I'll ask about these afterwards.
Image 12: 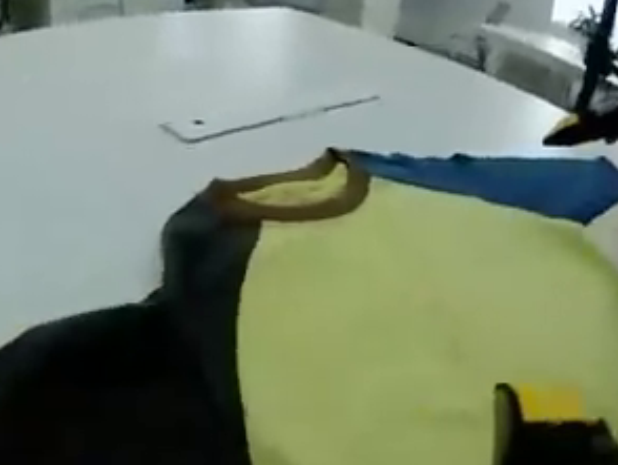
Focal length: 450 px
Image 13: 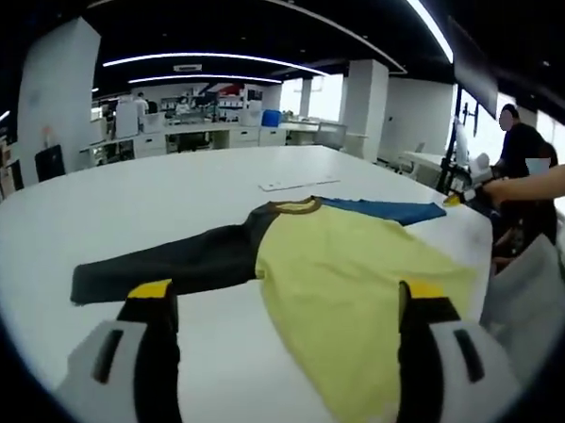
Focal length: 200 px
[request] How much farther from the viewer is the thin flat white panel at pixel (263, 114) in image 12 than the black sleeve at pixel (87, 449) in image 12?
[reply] about 12 inches
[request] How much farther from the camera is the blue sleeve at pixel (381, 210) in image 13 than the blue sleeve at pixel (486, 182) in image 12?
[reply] 3 inches
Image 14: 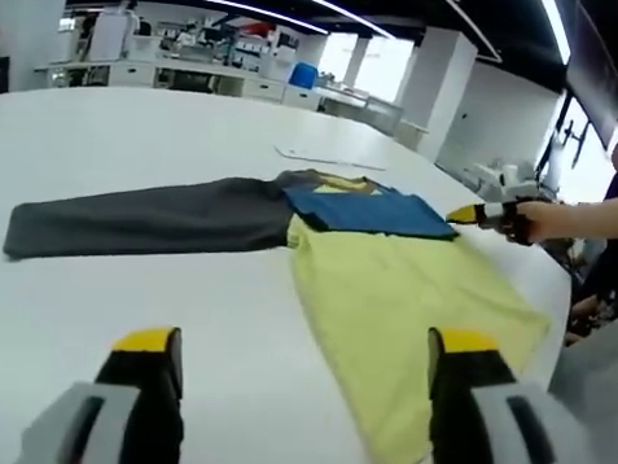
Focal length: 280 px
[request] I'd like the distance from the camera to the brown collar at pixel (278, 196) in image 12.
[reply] about 13 inches
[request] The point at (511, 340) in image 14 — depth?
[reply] about 10 inches
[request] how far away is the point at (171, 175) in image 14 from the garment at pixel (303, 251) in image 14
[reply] about 8 inches
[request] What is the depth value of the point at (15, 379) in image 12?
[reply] about 6 inches
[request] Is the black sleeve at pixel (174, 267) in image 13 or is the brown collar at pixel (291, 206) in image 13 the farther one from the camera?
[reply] the brown collar
